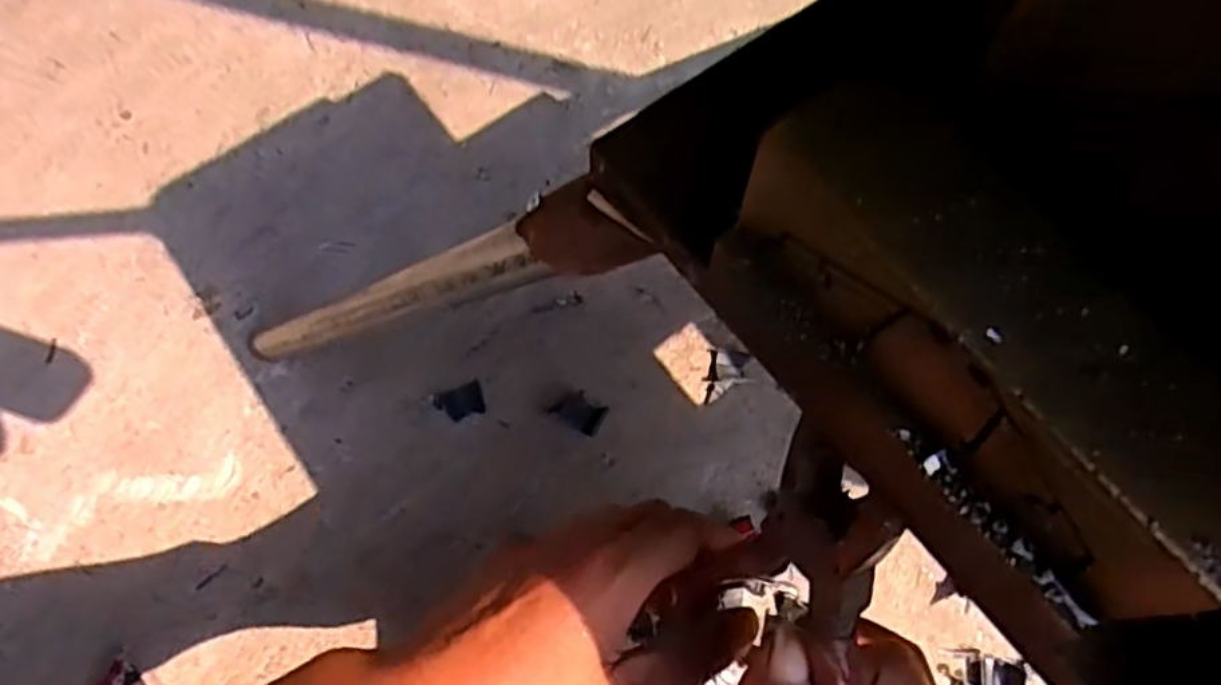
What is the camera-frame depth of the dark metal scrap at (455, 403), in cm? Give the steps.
Edges: (432, 405), (481, 389)
Real span parallel to the image plane ≈ 3.4 cm
Span in the image = √((481 - 432)² + (405 - 389)²) = 52 px
Focal length ≈ 810 px
Distance from the camera = focal length × real span / span in the image = 810 × 3.4 / 52 = 53.0 cm
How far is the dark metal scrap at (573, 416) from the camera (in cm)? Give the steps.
Edges: (551, 404), (597, 431)
Real span parallel to the image plane ≈ 3.5 cm
Span in the image = √((597 - 551)² + (431 - 404)²) = 53 px
Distance from the camera = focal length × real span / span in the image = 810 × 3.5 / 53 = 53.5 cm
